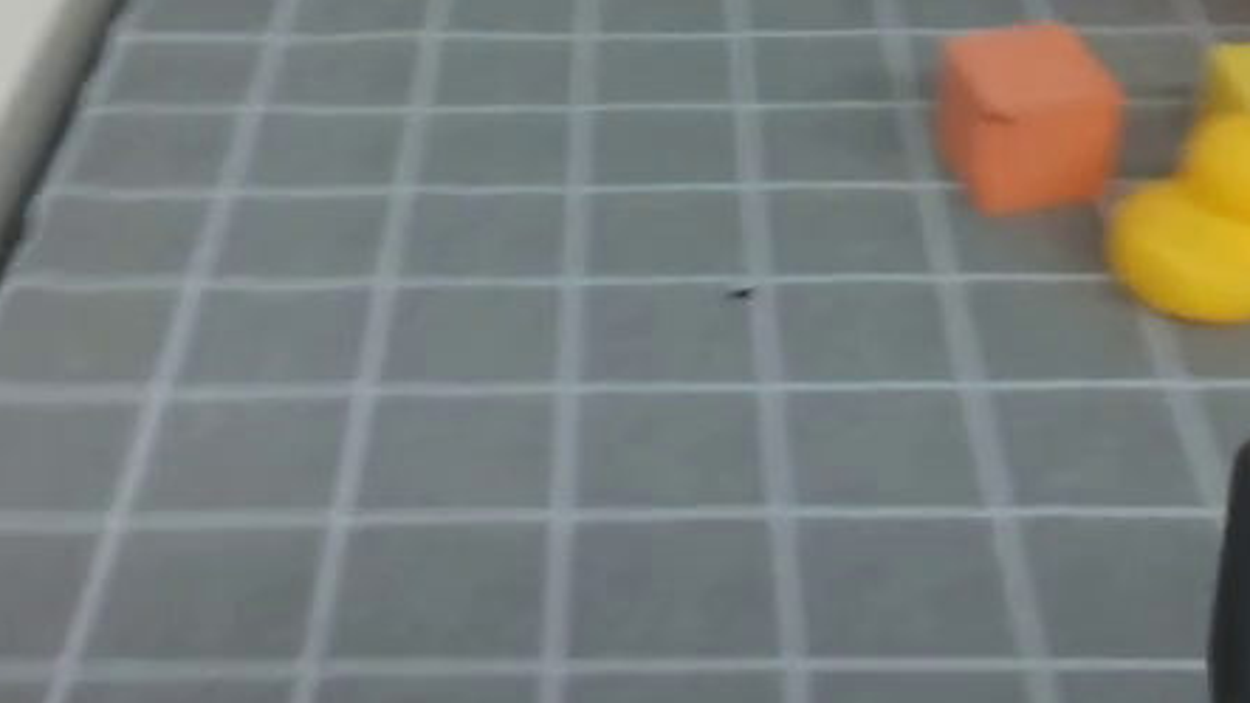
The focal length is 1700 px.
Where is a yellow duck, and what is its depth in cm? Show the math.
Pixel: (1209, 244)
Edge pixels: (1207, 123), (1213, 323)
Span in the image = √((1213 − 1207)² + (323 − 123)²) = 200 px
Actual span ≈ 5.2 cm
Depth = focal length × actual span ÷ span in the image = 1700 × 5.2 ÷ 200 = 44.2 cm
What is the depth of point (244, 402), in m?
0.417
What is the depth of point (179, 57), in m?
0.539
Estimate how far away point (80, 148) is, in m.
0.500
